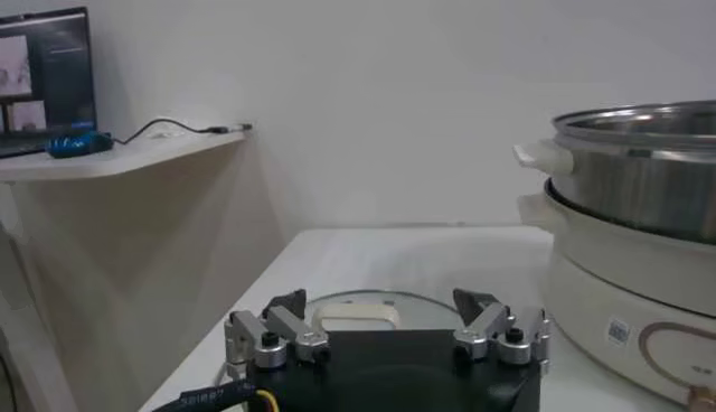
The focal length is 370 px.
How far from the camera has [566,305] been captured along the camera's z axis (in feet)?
1.185

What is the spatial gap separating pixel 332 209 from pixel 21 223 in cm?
78.0

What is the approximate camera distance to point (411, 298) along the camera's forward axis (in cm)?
46.5

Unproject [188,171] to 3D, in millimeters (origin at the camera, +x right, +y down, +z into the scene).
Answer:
(-361, -78, 763)

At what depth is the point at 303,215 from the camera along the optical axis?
0.751 metres

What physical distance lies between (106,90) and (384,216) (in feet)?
2.034

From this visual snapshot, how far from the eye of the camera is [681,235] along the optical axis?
0.833 ft

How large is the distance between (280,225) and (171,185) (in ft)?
0.820

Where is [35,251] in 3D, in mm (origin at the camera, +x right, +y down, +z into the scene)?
(-808, 103, 901)

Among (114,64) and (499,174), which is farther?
(114,64)

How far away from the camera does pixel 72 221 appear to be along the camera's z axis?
85.2cm

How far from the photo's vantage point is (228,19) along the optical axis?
2.163 feet

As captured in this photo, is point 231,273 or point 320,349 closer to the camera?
point 320,349

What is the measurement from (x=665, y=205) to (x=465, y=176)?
0.418 meters

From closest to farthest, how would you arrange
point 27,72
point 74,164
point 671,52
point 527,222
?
point 527,222, point 74,164, point 671,52, point 27,72

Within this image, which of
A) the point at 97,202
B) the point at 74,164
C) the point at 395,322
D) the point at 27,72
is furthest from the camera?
the point at 97,202

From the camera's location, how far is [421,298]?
0.463 m

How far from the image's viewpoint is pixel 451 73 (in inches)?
24.48

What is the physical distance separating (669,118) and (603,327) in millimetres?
278

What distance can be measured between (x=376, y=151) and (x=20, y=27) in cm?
72.4

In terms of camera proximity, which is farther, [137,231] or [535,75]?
[137,231]

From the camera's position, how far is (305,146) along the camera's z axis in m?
0.706

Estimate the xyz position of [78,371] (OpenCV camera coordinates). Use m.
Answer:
(-0.785, 0.448, 1.009)
